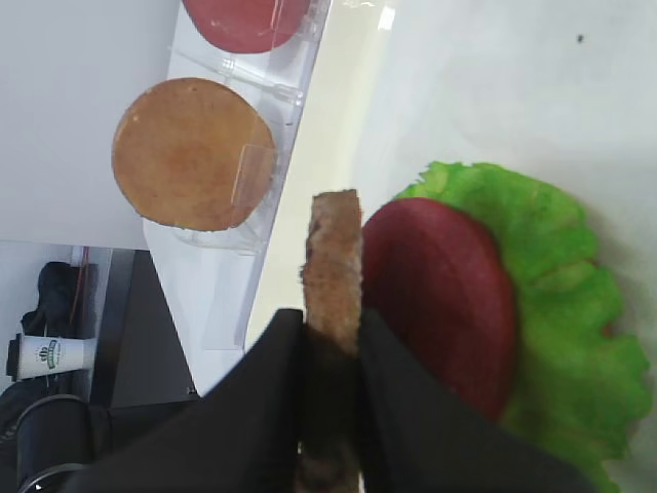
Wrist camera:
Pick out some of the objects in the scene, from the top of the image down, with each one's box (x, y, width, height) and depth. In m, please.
red round slice: [183, 0, 126, 53], 0.288 m
clear plastic holder: [168, 0, 163, 350], 0.339 m
brown round patty: [112, 78, 163, 153], 0.301 m
green lettuce leaf: [398, 162, 254, 331], 0.118 m
dark red round slice: [362, 198, 153, 221], 0.147 m
white paper cup: [6, 334, 90, 47], 0.971 m

